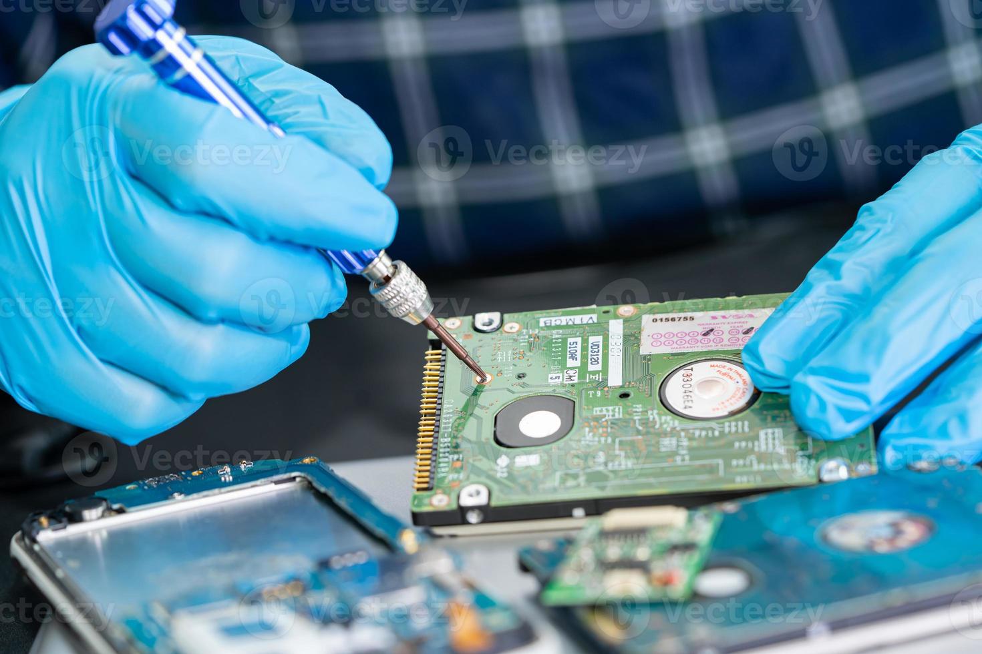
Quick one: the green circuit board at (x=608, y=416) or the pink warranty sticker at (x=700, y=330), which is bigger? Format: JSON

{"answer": "green circuit board"}

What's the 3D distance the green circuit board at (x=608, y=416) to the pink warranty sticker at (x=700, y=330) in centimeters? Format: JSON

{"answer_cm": 3.5}

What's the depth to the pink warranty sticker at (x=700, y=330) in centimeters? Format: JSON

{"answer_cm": 33.3}

